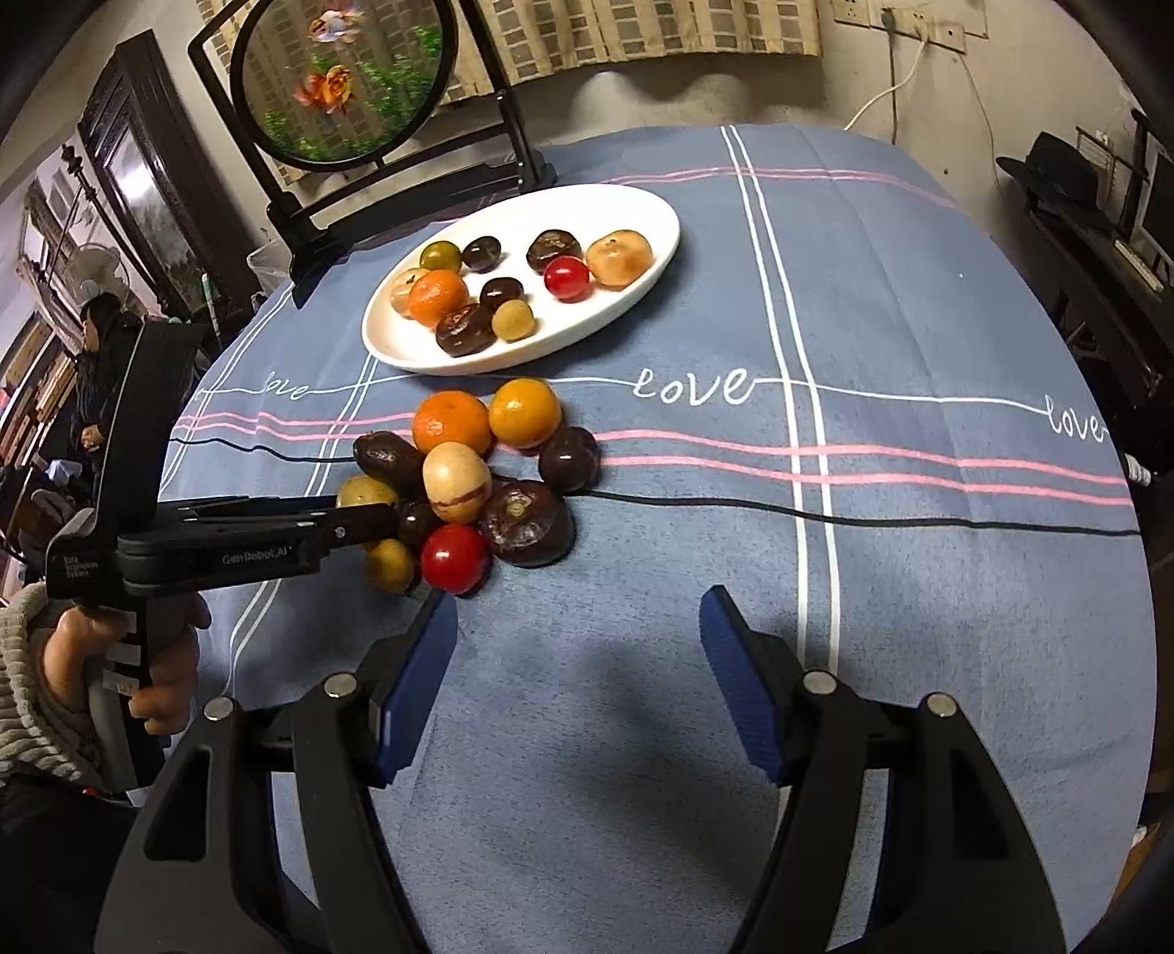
### Can I get the width of the pale beige fruit at (458, 485) (centimeters)? Number only.
3.2

### Ignore everything else; how wide is the large dark wrinkled fruit at (527, 525) (centimeters)? Number only.
3.9

